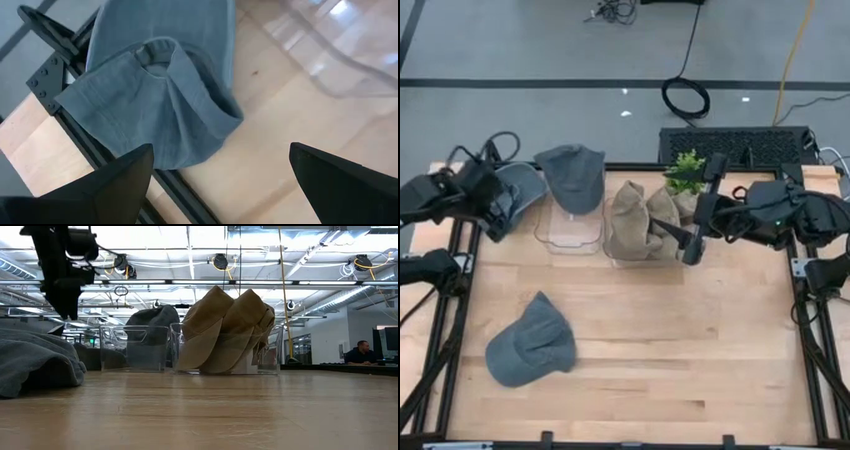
**How far would the fingers have to move in a straight line to touch the blue-grey hat at (x=155, y=99)?**
Roughly 13.5 cm.

